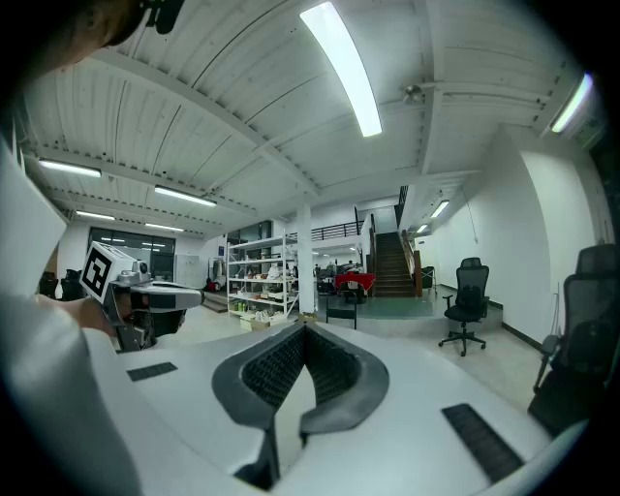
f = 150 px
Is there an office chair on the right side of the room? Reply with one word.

Yes

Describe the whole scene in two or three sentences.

A gripper with dark, textured jaws is in the foreground of a large white indoor workspace. Behind it are white shelves filled with items, a staircase with railings, and black office chairs on the right. On the left is another pale device bearing a black-and-white square marker, and long lights hang on the ceiling.

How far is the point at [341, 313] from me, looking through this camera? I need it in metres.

About 2.22 m.

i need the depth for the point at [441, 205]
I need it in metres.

2.65 m from the camera.

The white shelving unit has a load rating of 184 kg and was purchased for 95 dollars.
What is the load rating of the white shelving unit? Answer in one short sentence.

The white shelving unit's load rating is 184 kg.

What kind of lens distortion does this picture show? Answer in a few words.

Wide-angle fisheye distortion

